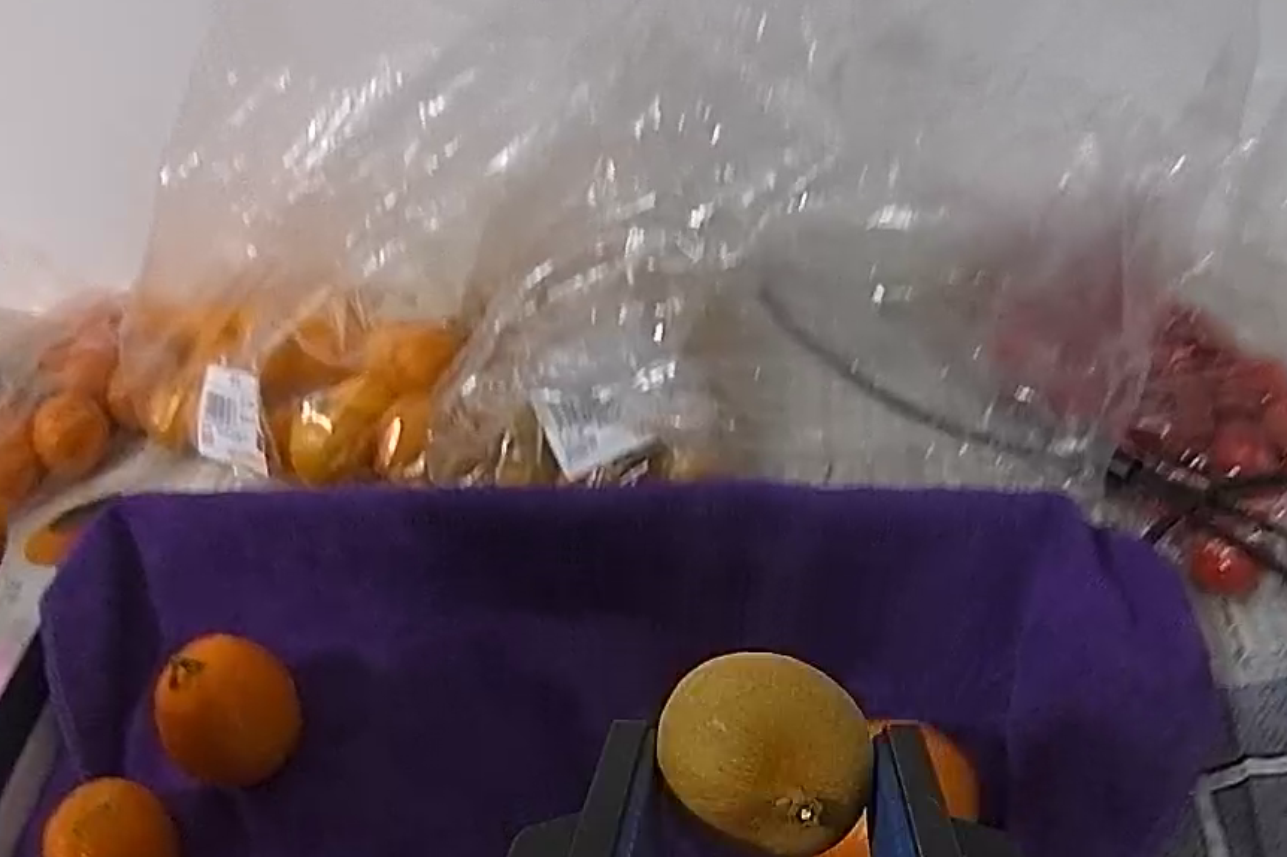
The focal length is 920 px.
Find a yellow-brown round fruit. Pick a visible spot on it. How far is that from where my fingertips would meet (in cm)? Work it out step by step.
Where the fingertips would meet: at (772, 772), depth ≈ 12.9 cm
Yellow-brown round fruit: at (760, 744), depth ≈ 10.7 cm
Forward = object depth − fingertip depth = 10.7 − 12.9 = -2.2 cm
Right of the fingertips ≈ -0.2 cm
Down from the fingertips ≈ -1.0 cm
Straight-line distance = √(forward² + right² + down²) = √((-2.2)² + (-0.2)² + (-1.0)²) = 2.4 cm
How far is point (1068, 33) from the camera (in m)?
0.171
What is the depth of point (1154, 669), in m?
0.203
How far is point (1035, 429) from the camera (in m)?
0.262
